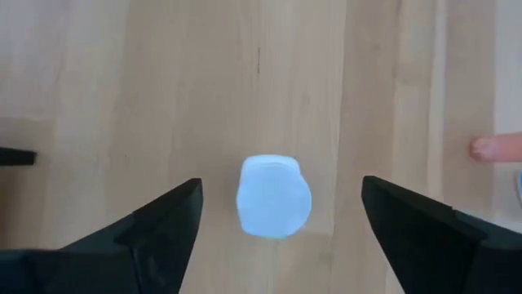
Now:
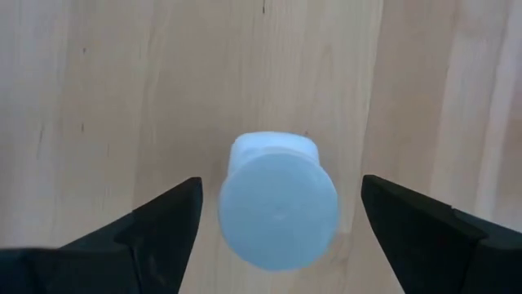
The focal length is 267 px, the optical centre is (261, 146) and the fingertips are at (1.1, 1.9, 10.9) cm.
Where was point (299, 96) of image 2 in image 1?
[287, 130]
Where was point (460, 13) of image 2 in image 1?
[398, 67]
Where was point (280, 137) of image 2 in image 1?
[272, 157]
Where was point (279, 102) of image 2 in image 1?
[272, 134]
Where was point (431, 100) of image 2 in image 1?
[384, 129]
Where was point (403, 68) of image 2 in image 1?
[361, 107]
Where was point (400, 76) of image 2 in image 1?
[360, 113]
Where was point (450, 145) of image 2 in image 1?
[402, 161]
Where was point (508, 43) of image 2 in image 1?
[434, 87]
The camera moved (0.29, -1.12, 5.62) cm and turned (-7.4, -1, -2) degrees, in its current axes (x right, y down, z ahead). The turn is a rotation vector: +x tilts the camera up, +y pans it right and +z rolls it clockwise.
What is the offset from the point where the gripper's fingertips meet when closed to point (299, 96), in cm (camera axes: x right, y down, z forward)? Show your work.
In image 1: (287, 130)
Lens distortion: small
With the camera's turn undone = (287, 130) rotated by (7.4, 1, 2) degrees = (293, 96)
Disparity in x = 293 - 299 = -6 px, too small to triangulate
Depth by eye ≈ 16.6 cm
Right of the camera = (x - centre x) × depth / focal length = (299 - 261) × 16.6 / 267 = 2.4 cm
Down from the camera = (y - centre y) × depth / focal length = (96 - 146) × 16.6 / 267 = -3.1 cm
From the fingertips = (right, down, depth) - fingertips = (2.4, -3.1, 16.6) - (1.1, 1.9, 10.9) = (1.3, -5.0, 5.7) cm
Between the fingers? no
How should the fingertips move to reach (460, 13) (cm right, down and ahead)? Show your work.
In image 1: (398, 67)
Lens distortion: small
With the camera's turn undone = (398, 67) rotated by (7.4, 1, 2) degrees = (414, 32)
Disparity in x = 414 - 460 = -46 px
Pixels from centre = 414 - 261 = 153 px
Depth = (focal length × move right - pixels from centre × move ahead) / disparity = (267 × 0.29 - 153 × 5.62) / (-46) = (77.43 - 859.86) / (-46) = -782.43 / (-46) = 17.0 cm
Right of the camera ≈ 12.9 cm
Down from the camera ≈ -8.6 cm
From the fingertips = (right, down, depth) - fingertips = (12.9, -8.6, 17.0) - (1.1, 1.9, 10.9) = (11.8, -10.5, 6.1) cm
Between the fingers? no
